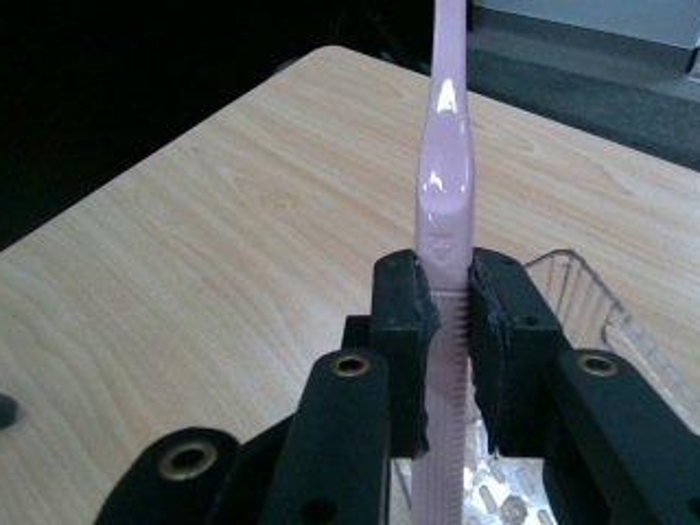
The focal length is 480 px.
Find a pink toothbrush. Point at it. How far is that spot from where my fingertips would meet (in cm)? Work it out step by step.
Where the fingertips would meet: pixel (438, 298), depth ≈ 11.2 cm
Pink toothbrush: pixel (447, 187), depth ≈ 9.3 cm
Forward = object depth - fingertip depth = 9.3 - 11.2 = -1.9 cm
Right of the fingertips ≈ 0.0 cm
Down from the fingertips ≈ -2.3 cm
Distance = √(forward² + right² + down²) = √((-1.9)² + 0.0² + (-2.3)²) = 3.0 cm
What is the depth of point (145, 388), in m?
0.297
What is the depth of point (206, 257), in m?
0.359
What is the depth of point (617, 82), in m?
1.403
